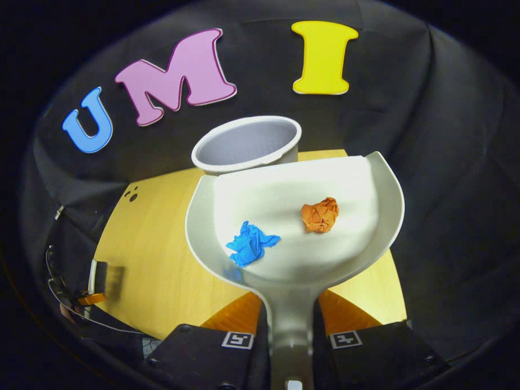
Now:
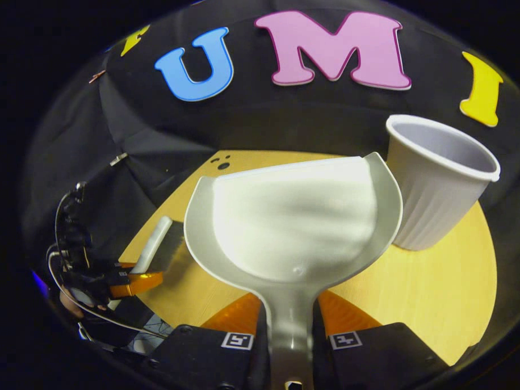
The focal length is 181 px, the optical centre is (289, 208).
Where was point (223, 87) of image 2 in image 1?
[109, 137]
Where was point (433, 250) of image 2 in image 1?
hidden
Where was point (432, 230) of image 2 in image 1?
hidden
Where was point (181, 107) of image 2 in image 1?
[88, 156]
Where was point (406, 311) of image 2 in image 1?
hidden
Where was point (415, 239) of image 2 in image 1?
hidden
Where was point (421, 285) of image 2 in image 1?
hidden
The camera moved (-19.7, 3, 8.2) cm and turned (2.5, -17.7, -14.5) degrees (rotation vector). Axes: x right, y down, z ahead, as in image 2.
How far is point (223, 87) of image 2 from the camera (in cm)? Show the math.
In image 1: (109, 137)
Lens distortion: too large to triangulate
Estimated depth: about 41.3 cm
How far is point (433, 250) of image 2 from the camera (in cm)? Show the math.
In image 1: hidden, so can't triangulate
Estimated depth: about 29.1 cm
